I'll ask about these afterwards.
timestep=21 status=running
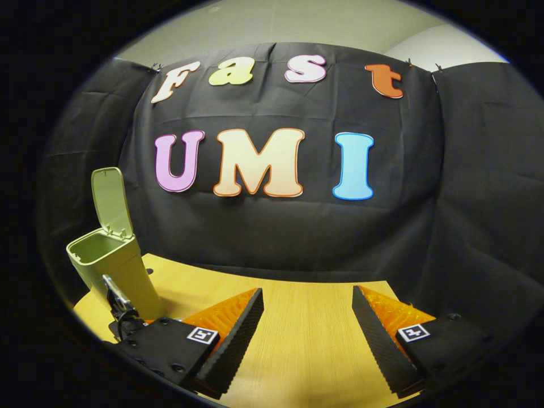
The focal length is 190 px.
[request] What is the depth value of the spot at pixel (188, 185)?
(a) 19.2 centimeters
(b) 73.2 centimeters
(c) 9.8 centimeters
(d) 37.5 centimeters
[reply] b
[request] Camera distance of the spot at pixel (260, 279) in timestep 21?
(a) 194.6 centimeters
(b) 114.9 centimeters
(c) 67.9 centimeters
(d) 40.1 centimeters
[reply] c
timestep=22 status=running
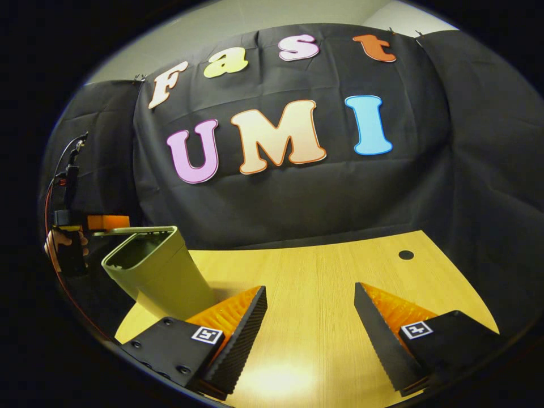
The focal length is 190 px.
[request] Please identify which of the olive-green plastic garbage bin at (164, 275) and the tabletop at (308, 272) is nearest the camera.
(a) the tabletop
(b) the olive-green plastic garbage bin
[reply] b
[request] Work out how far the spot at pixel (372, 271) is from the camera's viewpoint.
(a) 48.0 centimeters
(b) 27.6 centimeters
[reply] a
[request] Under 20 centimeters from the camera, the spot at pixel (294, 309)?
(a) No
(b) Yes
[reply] a
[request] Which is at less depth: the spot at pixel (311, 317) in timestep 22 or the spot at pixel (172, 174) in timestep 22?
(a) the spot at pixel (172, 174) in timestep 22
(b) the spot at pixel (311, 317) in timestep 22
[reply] b
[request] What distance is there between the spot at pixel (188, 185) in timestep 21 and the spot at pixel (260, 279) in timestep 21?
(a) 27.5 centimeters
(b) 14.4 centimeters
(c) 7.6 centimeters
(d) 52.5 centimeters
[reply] d
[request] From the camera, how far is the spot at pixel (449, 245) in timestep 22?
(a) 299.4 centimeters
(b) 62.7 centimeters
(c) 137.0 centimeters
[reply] b
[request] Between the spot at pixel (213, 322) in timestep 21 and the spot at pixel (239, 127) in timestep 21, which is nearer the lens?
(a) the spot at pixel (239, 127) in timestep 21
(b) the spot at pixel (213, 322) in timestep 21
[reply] b
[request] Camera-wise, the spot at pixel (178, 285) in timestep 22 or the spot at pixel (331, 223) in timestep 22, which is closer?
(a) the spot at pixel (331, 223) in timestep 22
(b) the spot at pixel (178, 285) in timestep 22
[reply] b
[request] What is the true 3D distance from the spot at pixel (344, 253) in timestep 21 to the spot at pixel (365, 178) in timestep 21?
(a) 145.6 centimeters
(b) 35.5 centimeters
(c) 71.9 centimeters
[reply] b
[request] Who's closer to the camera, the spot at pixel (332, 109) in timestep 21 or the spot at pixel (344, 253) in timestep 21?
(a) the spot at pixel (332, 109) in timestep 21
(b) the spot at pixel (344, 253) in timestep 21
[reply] a
